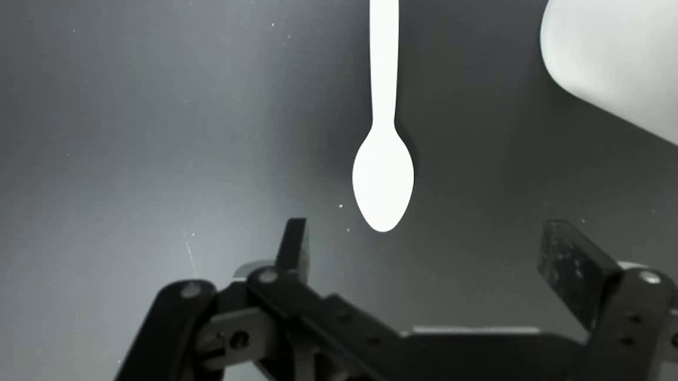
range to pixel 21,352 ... 28 centimeters
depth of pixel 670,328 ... 9 centimeters
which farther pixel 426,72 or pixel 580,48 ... pixel 426,72
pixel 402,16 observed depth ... 21 centimeters
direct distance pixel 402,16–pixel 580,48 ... 8 centimeters
